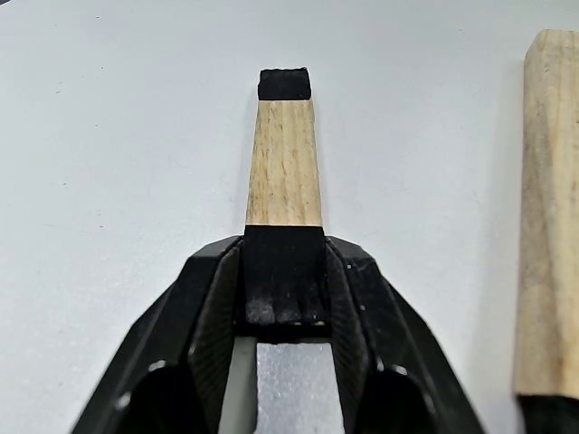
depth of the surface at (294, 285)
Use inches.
3.5
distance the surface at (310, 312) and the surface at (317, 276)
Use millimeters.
12
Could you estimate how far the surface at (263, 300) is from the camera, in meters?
0.086
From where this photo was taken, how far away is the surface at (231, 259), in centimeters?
7.7
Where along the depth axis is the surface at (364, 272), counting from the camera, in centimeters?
6.8
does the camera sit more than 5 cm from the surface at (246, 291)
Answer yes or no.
Yes
